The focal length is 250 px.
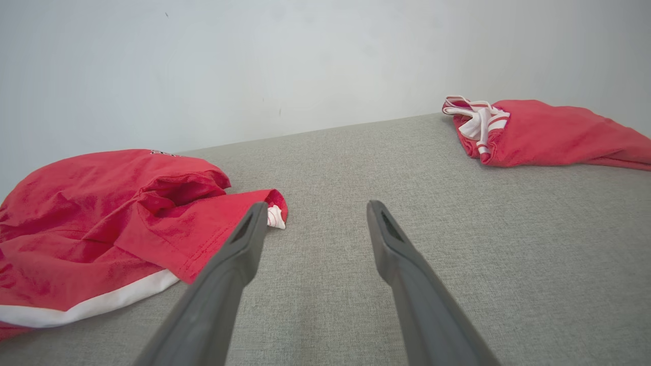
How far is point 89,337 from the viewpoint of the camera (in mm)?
184

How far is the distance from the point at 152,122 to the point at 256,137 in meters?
0.271

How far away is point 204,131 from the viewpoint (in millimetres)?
649

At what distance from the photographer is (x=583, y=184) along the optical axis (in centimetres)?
22.9

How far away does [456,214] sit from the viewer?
21.9cm

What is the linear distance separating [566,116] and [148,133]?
852 millimetres

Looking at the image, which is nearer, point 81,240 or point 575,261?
point 575,261

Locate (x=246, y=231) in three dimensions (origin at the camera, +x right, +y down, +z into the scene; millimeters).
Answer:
(-29, 11, 91)

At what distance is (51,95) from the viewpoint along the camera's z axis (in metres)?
0.599

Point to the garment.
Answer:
(91,218)

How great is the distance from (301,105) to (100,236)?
49.4 cm

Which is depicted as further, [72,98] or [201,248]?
[72,98]

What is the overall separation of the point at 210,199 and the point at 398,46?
0.521 m

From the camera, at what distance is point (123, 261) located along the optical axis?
20.2 centimetres

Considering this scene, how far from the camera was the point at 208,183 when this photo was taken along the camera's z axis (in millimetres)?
245

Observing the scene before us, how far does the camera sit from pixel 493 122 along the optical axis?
10.36 inches

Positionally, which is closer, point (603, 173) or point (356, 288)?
point (356, 288)

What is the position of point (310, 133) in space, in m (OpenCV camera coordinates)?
(-0.026, -0.121, 0.438)
